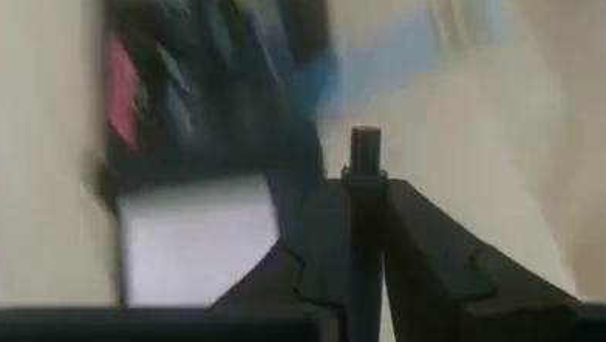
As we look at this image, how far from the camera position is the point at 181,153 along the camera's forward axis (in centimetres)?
24.7

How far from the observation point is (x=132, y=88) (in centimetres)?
25.2

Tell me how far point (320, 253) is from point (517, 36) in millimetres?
279

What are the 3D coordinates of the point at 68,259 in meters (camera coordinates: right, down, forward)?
(-0.115, 0.043, 0.249)

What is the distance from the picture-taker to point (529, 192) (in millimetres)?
287

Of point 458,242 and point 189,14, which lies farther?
point 189,14

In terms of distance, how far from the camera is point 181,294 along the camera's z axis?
0.240m

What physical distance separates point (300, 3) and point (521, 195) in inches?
6.62

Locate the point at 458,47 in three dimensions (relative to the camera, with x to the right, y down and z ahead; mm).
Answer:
(94, -75, 295)

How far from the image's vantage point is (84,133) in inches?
10.19

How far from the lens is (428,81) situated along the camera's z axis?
289mm

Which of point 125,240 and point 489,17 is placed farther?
point 489,17

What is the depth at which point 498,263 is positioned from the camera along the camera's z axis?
0.070 metres

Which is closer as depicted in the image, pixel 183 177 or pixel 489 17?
pixel 183 177

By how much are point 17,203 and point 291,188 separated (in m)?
0.137

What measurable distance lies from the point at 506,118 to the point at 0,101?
0.279 metres

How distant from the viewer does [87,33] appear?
0.874 feet
